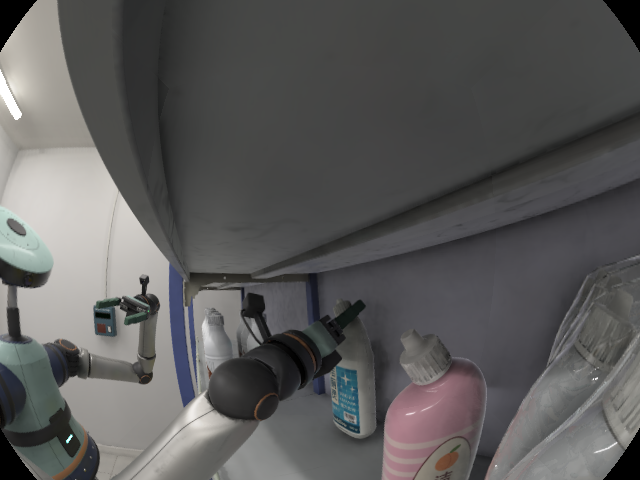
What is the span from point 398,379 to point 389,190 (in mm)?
352

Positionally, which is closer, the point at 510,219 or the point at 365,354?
the point at 510,219

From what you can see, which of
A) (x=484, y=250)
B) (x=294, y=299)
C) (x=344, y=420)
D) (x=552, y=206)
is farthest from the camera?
(x=294, y=299)

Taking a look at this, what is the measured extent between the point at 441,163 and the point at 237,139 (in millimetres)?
82

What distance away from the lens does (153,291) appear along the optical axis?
1312 mm

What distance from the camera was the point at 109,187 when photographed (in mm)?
1227

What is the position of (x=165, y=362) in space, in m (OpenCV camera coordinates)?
(-1.155, 0.916, 1.215)

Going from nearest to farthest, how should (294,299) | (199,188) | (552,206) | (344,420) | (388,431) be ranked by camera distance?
(199,188)
(388,431)
(552,206)
(344,420)
(294,299)

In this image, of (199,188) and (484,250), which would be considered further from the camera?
(484,250)

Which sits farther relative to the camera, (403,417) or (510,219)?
(510,219)

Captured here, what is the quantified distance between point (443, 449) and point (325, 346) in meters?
0.162

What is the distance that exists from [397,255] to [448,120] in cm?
31.6

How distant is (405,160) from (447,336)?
282 mm

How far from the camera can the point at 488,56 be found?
30 mm

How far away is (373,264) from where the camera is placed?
40.2cm

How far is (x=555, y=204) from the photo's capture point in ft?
0.430

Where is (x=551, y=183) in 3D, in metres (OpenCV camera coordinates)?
(0.120, -0.029, 0.068)

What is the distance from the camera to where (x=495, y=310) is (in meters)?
0.205

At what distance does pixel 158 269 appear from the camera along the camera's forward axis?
137.0cm

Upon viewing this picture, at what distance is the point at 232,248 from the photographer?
0.220m

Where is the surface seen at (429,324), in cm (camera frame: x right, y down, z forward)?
(16.2, 12.5, 28.7)

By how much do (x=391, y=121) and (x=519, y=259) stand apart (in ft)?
0.821

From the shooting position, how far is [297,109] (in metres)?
0.054
